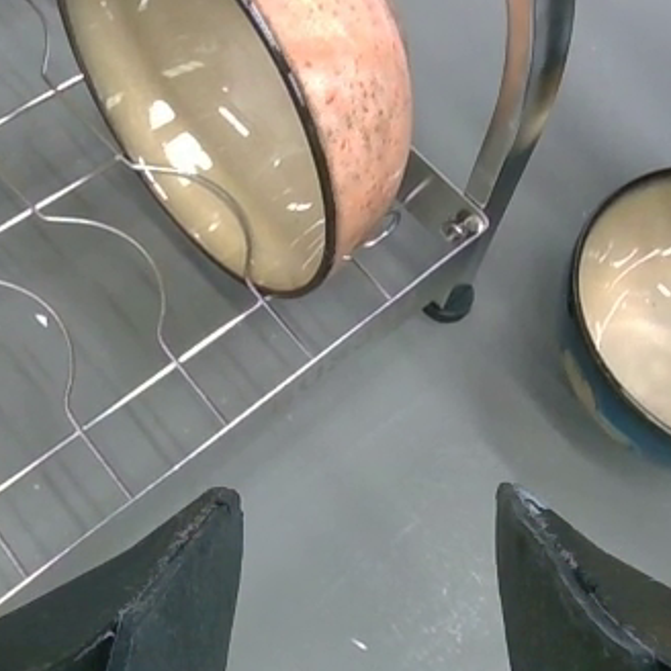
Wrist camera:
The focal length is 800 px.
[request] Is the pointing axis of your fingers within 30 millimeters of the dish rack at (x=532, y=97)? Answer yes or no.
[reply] No.
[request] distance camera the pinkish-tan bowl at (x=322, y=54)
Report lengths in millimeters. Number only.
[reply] 194
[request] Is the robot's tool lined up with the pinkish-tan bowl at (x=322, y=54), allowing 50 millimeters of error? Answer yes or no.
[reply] Yes.
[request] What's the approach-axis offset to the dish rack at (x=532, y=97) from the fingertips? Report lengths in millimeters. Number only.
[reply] 138
